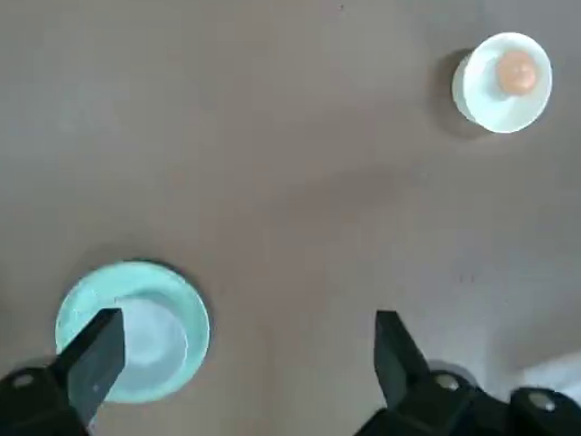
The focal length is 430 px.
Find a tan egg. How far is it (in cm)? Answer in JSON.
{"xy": [516, 69], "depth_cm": 53.1}
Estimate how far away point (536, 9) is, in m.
0.555
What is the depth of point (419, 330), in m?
0.603
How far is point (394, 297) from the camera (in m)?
0.590
